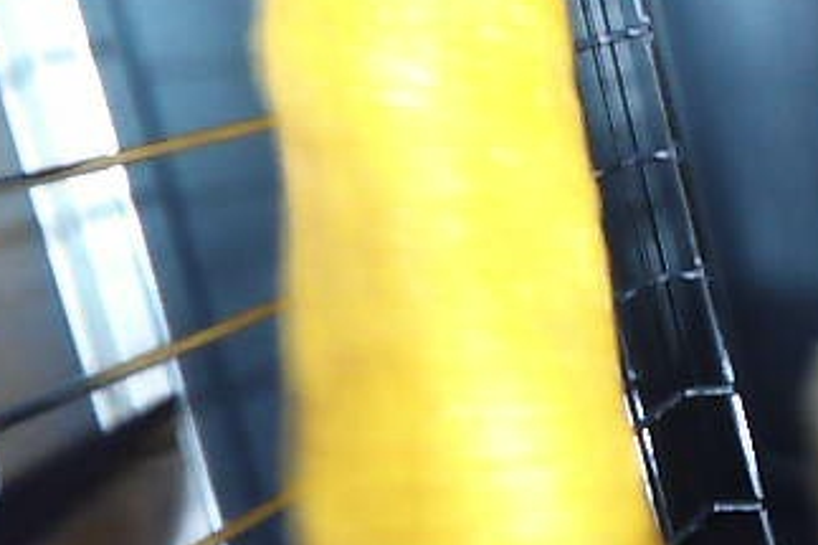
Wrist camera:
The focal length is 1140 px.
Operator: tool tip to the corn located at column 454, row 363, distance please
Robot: 0.015 metres
